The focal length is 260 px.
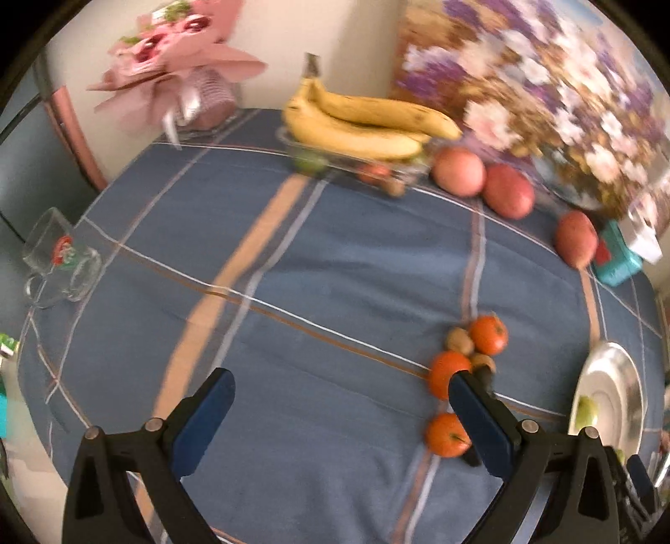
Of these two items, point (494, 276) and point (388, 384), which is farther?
point (494, 276)

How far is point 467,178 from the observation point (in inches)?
10.62

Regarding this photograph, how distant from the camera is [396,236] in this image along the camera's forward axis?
0.860ft

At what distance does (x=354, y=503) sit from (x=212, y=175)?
1.371 feet

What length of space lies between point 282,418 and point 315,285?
0.119m

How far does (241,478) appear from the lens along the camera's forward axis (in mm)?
156

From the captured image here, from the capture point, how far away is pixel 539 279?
24.2 cm

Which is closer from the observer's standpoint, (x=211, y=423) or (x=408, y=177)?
(x=211, y=423)

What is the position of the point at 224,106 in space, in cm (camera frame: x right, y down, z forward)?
(-21.4, -34.8, 35.0)

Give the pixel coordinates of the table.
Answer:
(335, 268)

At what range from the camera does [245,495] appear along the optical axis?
0.149 metres

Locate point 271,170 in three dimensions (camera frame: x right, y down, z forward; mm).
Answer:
(-91, -166, 311)

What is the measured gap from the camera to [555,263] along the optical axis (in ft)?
0.845

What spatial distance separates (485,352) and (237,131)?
49.9 cm

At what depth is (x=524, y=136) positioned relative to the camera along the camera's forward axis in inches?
9.43

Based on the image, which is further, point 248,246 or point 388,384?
point 248,246

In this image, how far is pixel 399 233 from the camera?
10.40 inches

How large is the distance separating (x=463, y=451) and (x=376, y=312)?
0.142 metres
